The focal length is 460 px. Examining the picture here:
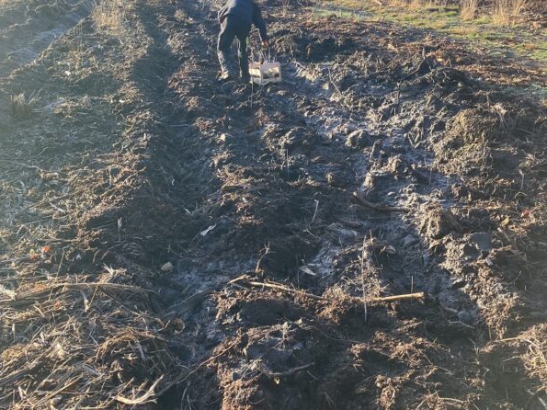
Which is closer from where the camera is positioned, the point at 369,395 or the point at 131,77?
the point at 369,395

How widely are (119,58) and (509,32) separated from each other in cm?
809

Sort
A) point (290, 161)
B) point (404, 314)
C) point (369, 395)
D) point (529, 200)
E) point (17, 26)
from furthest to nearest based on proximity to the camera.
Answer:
point (17, 26) → point (290, 161) → point (529, 200) → point (404, 314) → point (369, 395)

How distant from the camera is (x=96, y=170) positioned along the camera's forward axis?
18.9ft

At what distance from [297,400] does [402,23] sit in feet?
32.8

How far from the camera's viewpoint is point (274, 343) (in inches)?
133

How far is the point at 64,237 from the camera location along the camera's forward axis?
4.60 metres

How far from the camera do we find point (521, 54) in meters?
8.42

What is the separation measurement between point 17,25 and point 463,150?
10.8m

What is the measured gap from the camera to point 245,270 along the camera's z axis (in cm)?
431

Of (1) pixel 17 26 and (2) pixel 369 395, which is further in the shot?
(1) pixel 17 26

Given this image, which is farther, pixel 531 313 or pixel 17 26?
pixel 17 26

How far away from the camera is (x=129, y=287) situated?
13.1 feet

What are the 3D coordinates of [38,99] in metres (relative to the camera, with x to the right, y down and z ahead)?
(-3.82, -1.71, 7.51)

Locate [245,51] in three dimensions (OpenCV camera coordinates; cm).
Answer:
(-50, -272, 821)

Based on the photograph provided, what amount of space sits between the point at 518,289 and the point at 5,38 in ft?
36.6

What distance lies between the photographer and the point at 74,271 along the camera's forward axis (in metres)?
4.20

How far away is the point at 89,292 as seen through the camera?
154 inches

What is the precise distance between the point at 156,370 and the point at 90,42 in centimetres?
895

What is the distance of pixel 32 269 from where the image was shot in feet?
13.8

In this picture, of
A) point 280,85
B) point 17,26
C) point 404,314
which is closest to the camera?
point 404,314

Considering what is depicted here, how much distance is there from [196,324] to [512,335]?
2.41 meters

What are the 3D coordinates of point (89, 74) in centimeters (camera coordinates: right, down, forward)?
(-333, -237, 839)
